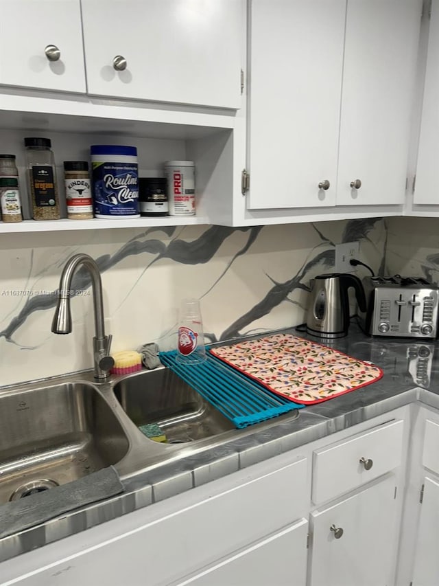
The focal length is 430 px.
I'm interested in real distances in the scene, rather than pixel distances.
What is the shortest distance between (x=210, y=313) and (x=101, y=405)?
19.9 inches

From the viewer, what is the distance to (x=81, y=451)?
1.22 meters

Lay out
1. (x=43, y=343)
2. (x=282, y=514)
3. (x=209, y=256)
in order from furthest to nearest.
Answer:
(x=209, y=256)
(x=43, y=343)
(x=282, y=514)

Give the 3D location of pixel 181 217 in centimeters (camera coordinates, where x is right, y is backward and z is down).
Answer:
(-11, -125, -22)

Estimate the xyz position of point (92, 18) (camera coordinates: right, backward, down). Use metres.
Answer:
(-0.26, -0.87, -0.56)

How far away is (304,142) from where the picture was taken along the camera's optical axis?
3.97ft

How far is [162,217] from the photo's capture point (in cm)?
122

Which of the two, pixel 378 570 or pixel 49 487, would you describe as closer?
pixel 49 487

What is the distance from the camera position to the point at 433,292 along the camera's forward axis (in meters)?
1.54

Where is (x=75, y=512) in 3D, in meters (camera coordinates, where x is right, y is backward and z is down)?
(-0.26, -0.77, 0.40)

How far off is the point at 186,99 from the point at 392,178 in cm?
78

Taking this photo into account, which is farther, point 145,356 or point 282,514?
point 145,356

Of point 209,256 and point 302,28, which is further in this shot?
point 209,256

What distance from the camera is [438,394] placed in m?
1.18

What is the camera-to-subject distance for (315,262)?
1735 millimetres

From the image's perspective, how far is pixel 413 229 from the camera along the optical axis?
70.6 inches

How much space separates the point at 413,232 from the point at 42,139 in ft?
4.81

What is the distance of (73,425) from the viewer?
1.24 meters

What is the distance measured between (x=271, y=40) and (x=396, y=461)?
122 cm

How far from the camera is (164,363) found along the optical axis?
136 cm

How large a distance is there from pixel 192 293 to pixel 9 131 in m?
0.71

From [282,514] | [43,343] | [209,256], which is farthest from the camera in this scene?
[209,256]

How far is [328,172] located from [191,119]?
18.5 inches
